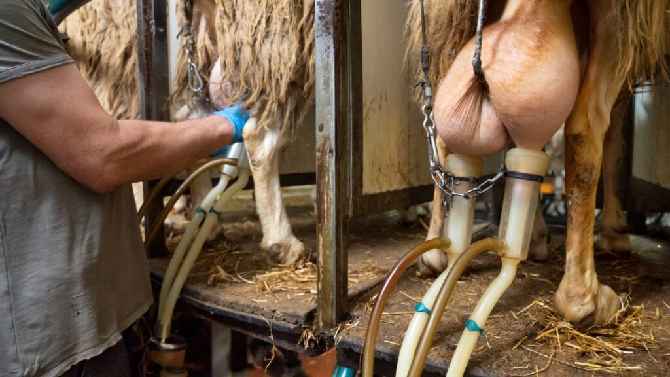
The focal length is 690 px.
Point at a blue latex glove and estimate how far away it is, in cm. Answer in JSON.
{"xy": [235, 122], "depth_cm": 150.8}
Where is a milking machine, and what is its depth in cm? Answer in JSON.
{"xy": [185, 262], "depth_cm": 145.7}
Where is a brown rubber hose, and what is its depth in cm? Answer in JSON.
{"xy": [180, 193], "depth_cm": 154.0}
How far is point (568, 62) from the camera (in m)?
1.110
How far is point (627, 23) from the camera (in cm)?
113.7
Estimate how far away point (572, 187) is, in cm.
121.0
